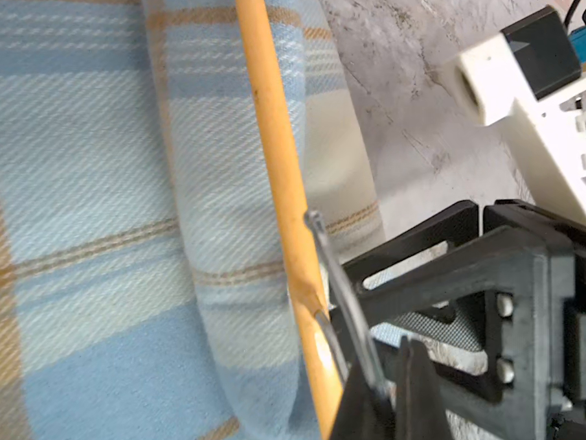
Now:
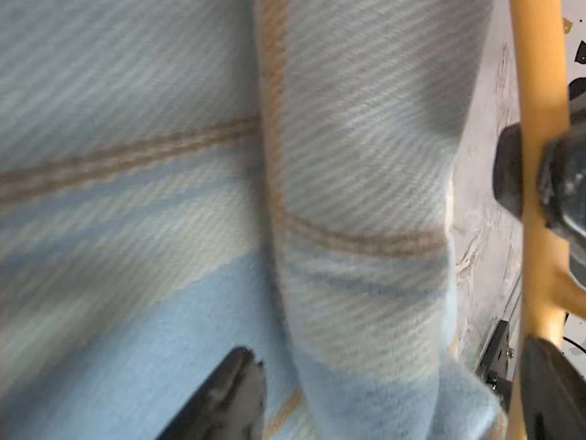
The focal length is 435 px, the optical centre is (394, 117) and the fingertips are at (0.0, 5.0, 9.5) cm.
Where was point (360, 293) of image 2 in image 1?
[235, 311]
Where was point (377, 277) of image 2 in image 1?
[243, 299]
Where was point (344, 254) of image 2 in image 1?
[220, 287]
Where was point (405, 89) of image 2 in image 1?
[238, 178]
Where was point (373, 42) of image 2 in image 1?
[214, 156]
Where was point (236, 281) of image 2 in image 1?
[176, 322]
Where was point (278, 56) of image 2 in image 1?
[174, 176]
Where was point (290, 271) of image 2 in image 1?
[202, 309]
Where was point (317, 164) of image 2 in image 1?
[195, 232]
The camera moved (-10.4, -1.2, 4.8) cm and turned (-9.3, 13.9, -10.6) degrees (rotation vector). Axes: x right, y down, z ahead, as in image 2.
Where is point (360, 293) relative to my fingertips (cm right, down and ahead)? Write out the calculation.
Match in image 1: (235, 311)
Lens distortion: small
With the camera's turn undone = (235, 311) rotated by (9.3, -13.9, 10.6) degrees = (84, 207)
Shift in x = 84 - 360 = -276 px
Pixels from centre = 84 - 394 = -310 px
Depth = (focal length * move right - pixels from centre * move ahead) / shift = (435 * (-10.4) - (-310) * 4.8) / (-276) = (-4524 - (-1488)) / (-276) = -3036 / (-276) = 11.0 cm
Right of the camera: about -0.9 cm
Down from the camera: about 4.2 cm
From the fingertips = (right, down, depth) - fingertips = (-0.9, 4.2, 11.0) - (0.0, 5.0, 9.5) = (-0.9, -0.8, 1.5) cm
Between the fingers? no
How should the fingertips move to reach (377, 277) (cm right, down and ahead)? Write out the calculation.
Match in image 1: (243, 299)
Lens distortion: small
With the camera's turn undone = (243, 299) rotated by (9.3, -13.9, 10.6) degrees = (95, 196)
Shift in x = 95 - 377 = -282 px
Pixels from centre = 95 - 394 = -299 px
Depth = (focal length * move right - pixels from centre * move ahead) / shift = (435 * (-10.4) - (-299) * 4.8) / (-282) = (-4524 - (-1435.2)) / (-282) = -3088.8 / (-282) = 11.0 cm
Right of the camera: about -0.4 cm
Down from the camera: about 3.7 cm
From the fingertips = (right, down, depth) - fingertips = (-0.4, 3.7, 11.0) - (0.0, 5.0, 9.5) = (-0.4, -1.3, 1.5) cm
Between the fingers? no
